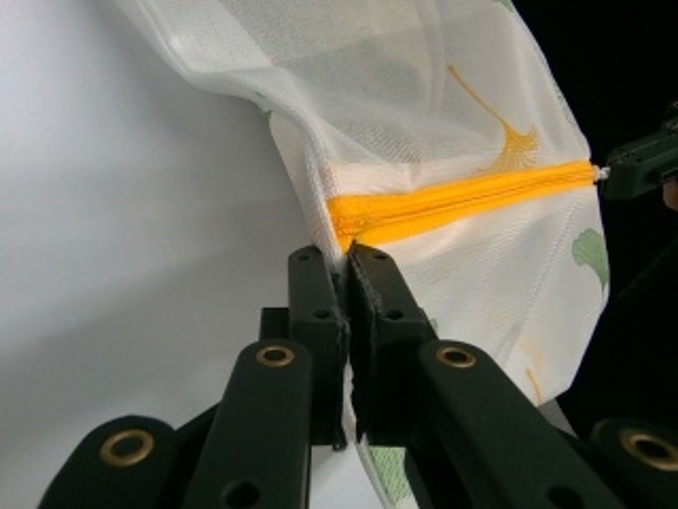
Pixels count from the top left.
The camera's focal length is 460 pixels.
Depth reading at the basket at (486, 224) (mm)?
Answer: I'd need a view that shows the basket, and this one doesn't.
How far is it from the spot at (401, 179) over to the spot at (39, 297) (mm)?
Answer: Somewhere around 117 mm.
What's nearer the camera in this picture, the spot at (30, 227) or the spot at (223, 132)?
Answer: The spot at (30, 227) is the nearer one.
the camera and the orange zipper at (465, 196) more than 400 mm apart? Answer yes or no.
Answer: no
